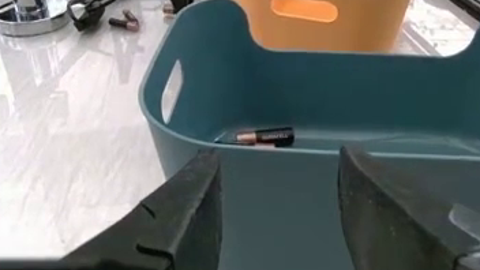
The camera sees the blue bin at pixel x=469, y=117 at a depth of 14.0 in.
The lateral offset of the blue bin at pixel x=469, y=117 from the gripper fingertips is 6.8 in right.
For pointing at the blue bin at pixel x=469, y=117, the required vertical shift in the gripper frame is down.
